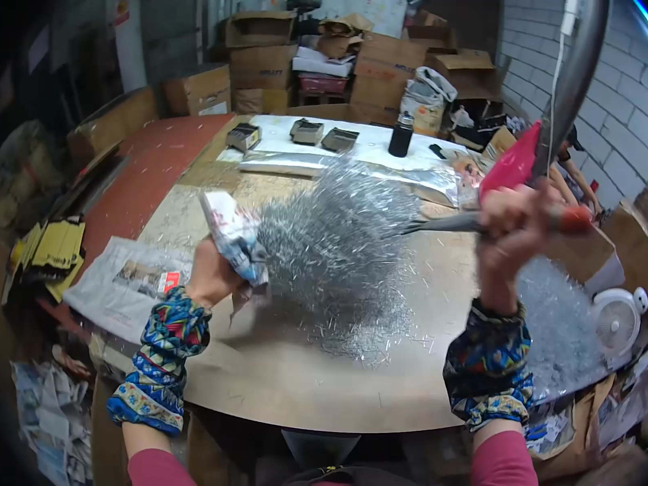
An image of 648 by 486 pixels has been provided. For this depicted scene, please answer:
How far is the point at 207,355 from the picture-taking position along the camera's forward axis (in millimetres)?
429

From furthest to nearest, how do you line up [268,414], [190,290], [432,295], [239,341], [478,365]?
[432,295], [239,341], [268,414], [190,290], [478,365]

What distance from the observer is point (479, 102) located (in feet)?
5.847

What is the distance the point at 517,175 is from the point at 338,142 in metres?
0.616

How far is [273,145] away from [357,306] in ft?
2.229

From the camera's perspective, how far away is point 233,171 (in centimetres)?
79.2

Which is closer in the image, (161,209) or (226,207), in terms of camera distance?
(226,207)

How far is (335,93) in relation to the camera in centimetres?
200.1

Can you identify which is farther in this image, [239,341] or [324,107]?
[324,107]

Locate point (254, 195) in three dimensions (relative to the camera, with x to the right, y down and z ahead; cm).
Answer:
(-21.3, -14.3, 73.0)

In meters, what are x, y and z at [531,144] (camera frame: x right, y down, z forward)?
(0.543, -0.269, 0.450)

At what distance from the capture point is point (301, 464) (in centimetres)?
36.3

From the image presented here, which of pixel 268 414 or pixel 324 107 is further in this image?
pixel 324 107

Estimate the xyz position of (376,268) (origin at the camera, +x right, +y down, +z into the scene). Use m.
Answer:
(0.123, 0.059, 0.575)

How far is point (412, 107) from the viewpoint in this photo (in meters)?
1.671

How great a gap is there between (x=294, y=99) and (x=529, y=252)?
2459 mm

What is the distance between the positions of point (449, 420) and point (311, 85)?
2.372m

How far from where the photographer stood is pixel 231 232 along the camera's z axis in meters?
0.291

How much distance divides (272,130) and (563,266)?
1261 mm

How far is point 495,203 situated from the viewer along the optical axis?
19.2cm

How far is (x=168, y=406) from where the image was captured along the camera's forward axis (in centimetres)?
24.2

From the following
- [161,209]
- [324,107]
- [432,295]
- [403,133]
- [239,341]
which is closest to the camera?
[239,341]

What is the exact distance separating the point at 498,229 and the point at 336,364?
1.246 feet
